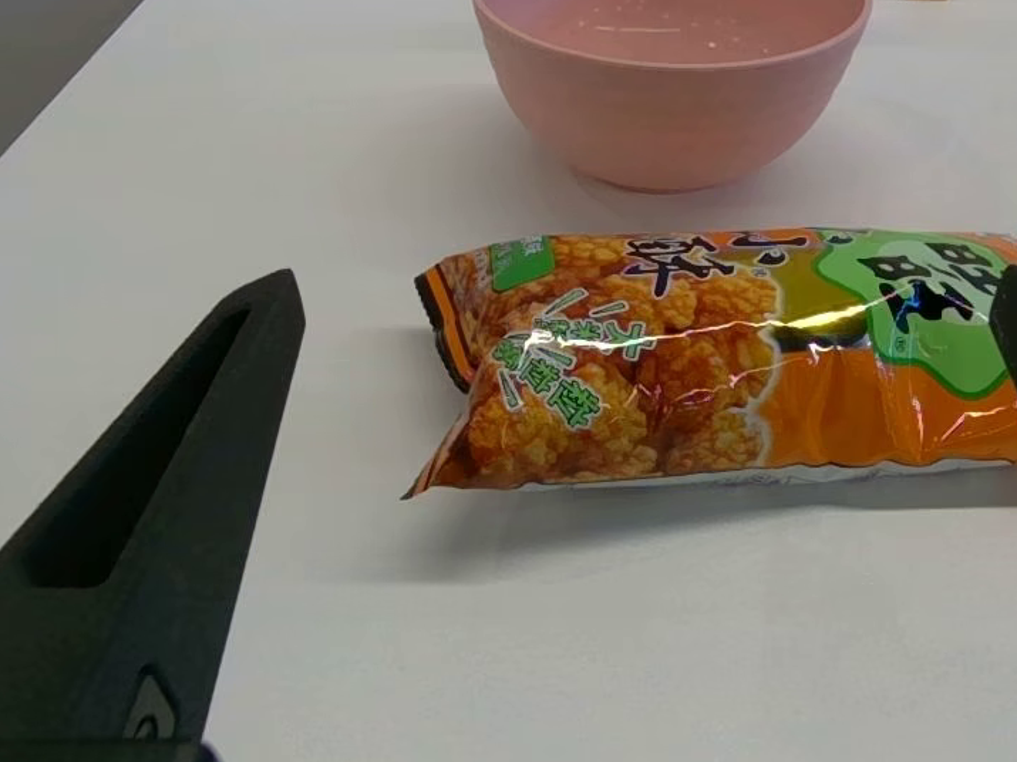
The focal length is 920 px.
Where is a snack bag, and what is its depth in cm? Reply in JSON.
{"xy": [777, 353], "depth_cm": 23.3}
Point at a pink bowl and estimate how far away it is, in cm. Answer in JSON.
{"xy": [669, 26], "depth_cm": 41.4}
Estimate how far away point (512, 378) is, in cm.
22.5
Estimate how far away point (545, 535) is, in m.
0.243
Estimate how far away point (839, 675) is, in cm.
21.2
